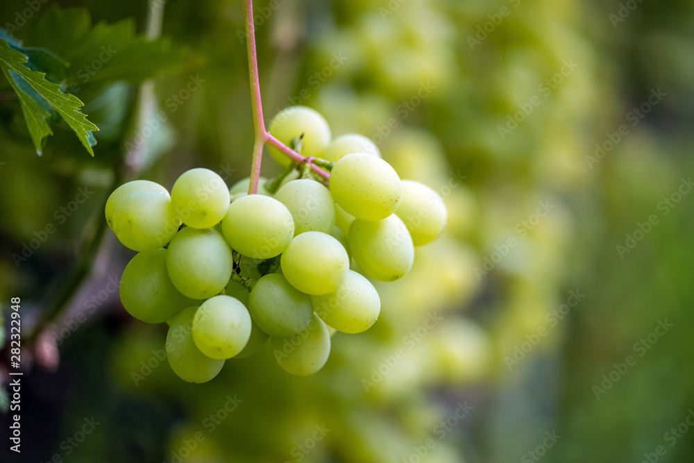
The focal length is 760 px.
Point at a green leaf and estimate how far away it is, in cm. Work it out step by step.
Location: (106, 50)
Opposite edges: (28, 33), (198, 66)
Size in the image = √((198 − 28)² + (66 − 33)²) = 173 px
Physical size ≈ 6.3 cm
Distance from the camera = focal length × physical size / size in the image = 760 × 6.3 / 173 = 27.7 cm
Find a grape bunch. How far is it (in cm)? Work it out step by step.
Location: (272, 250)
Opposite edges: (122, 298), (438, 195)
Size in the image = √((438 − 122)² + (298 − 195)²) = 332 px
Physical size ≈ 9.7 cm
Distance from the camera = focal length × physical size / size in the image = 760 × 9.7 / 332 = 22.2 cm
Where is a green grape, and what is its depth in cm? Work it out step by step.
Location: (150, 289)
Opposite edges: (134, 256), (166, 320)
Size in the image = √((166 − 134)² + (320 − 256)²) = 72 px
Physical size ≈ 2.1 cm
Distance from the camera = focal length × physical size / size in the image = 760 × 2.1 / 72 = 22.2 cm
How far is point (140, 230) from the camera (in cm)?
21.2
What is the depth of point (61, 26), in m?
0.276
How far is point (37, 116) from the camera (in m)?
0.234
